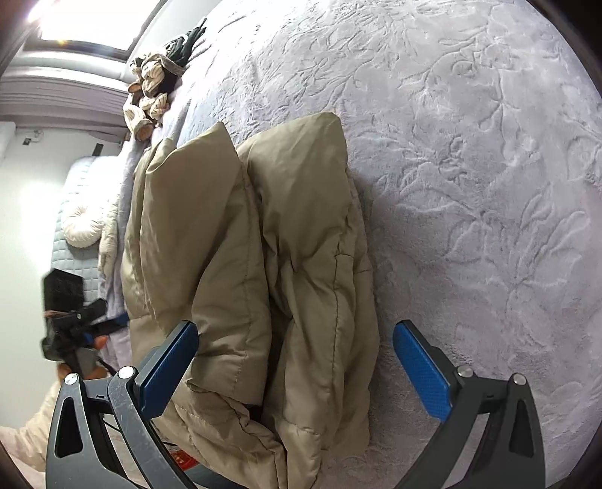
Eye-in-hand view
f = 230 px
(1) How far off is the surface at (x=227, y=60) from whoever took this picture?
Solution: Looks like 36.4 centimetres.
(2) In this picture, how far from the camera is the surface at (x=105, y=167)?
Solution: That's 125.0 centimetres.
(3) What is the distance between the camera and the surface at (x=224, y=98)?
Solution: I'd say 34.3 centimetres.
